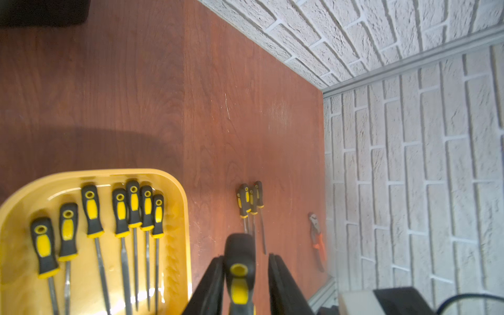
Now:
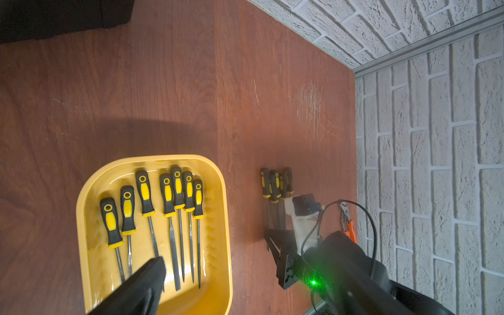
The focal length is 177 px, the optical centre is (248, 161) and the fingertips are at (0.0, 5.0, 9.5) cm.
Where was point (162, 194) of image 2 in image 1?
[114, 211]
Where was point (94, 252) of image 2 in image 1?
[15, 285]
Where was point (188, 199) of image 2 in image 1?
[146, 217]
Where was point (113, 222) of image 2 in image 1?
[47, 246]
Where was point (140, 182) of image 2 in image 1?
[87, 198]
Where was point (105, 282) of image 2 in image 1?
out of view
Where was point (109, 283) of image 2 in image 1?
out of view
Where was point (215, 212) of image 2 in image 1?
[176, 230]
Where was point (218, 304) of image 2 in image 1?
out of view
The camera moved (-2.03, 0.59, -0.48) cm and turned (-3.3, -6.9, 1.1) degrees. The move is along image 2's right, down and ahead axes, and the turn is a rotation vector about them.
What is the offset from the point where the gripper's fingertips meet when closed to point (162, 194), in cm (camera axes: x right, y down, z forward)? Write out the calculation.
Same point in image 1: (114, 211)
Lens distortion: small
With the camera's turn undone = (114, 211) rotated by (3.3, 6.9, -1.1) degrees = (147, 199)
Disparity in x = 147 − 162 = -15 px
Pixels from centre = 147 − 248 = -101 px
Depth = (focal length × move right − pixels from centre × move ahead) ÷ disparity = (177 × (-2.03) − (-101) × (-0.48)) ÷ (-15) = (-359.31 − 48.48) ÷ (-15) = -407.79 ÷ (-15) = 27.2 cm
Right of the camera ≈ -13.3 cm
Down from the camera ≈ 4.7 cm
From the fingertips = (right, down, depth) − fingertips = (-13.3, 4.7, 27.2) − (0.0, 5.0, 9.5) = (-13.3, -0.3, 17.7) cm
Between the fingers? no
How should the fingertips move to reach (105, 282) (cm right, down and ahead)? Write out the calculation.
Same point in image 1: out of view, so can't triangulate
Depth ≈ 22.6 cm
Right of the camera ≈ -18.4 cm
Down from the camera ≈ 14.5 cm
From the fingertips = (right, down, depth) − fingertips = (-18.4, 14.5, 22.6) − (0.0, 5.0, 9.5) = (-18.4, 9.5, 13.1) cm
Between the fingers? no
